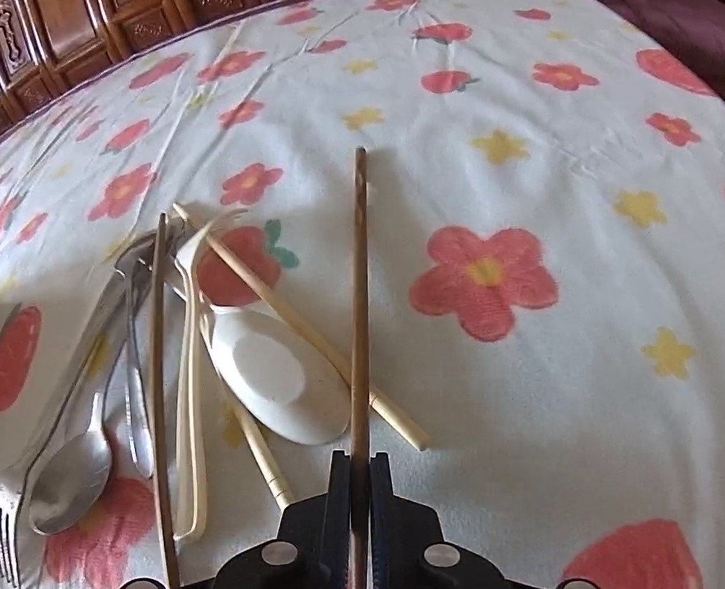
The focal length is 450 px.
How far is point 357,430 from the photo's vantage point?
0.425 feet

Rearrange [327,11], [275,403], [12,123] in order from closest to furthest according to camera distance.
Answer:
[275,403] → [327,11] → [12,123]

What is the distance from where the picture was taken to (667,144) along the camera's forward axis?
0.635 ft

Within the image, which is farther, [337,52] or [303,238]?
[337,52]

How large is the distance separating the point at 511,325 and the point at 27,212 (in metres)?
0.395

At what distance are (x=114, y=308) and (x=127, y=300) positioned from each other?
0.033ft

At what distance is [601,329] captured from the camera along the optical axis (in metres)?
0.140

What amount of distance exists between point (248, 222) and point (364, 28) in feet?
0.844

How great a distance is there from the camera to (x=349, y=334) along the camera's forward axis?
0.524 feet

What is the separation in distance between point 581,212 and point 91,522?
238mm

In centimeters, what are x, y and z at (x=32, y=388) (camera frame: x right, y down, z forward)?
(-17.3, 4.2, 18.3)

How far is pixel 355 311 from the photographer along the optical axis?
0.162 metres

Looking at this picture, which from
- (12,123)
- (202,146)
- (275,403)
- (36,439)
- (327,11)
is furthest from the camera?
(12,123)

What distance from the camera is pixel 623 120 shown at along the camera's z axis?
0.692ft

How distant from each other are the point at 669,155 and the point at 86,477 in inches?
12.17

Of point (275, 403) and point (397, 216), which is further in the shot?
point (397, 216)

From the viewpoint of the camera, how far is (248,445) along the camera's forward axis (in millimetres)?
142

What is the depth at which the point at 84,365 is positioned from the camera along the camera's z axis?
18.2cm

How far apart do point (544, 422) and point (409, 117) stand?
183mm

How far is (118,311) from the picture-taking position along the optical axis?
0.644ft

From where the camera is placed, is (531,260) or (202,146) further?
(202,146)

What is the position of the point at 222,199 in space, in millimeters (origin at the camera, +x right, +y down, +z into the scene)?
(-75, -53, 229)

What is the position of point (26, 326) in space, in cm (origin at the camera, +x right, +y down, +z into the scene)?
(-20.4, 1.1, 21.4)
